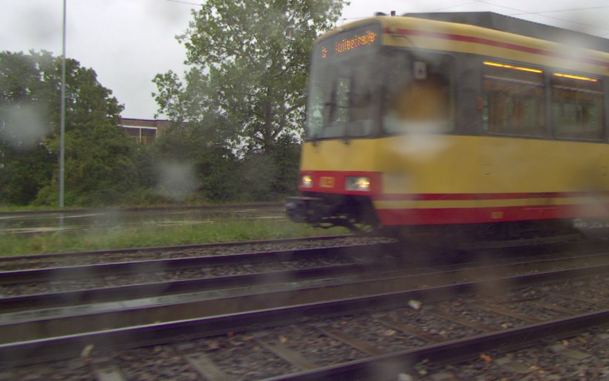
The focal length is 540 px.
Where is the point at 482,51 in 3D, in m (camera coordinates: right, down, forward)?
(2.71, -2.04, 8.16)

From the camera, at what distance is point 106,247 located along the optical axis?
8.59m

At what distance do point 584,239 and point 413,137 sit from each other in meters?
4.87

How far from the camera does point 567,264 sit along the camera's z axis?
7467 mm

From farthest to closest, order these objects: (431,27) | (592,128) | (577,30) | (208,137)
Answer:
(208,137) > (592,128) > (577,30) > (431,27)

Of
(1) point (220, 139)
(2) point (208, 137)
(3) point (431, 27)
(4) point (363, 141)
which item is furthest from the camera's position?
(2) point (208, 137)

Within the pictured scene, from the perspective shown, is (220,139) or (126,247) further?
(220,139)

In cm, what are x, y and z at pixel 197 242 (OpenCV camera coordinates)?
(-183, 85, 922)

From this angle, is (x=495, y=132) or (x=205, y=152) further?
(x=205, y=152)

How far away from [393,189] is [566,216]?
348 cm

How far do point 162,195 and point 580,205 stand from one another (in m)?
19.7

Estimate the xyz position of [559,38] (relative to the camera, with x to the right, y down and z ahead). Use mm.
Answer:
(4460, -2550, 9384)

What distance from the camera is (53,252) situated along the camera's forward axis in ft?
26.6

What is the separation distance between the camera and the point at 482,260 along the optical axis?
7.67m

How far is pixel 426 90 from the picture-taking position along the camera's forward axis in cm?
796

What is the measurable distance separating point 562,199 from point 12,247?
29.1 feet

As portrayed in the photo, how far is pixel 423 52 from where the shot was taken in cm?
780

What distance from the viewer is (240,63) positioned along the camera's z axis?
30.9 meters

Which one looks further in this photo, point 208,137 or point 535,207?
point 208,137

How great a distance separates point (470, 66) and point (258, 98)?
20.5 meters

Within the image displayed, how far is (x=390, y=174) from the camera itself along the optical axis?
8.28 metres

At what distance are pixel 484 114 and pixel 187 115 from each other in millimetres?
26726

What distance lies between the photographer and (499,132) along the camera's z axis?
327 inches
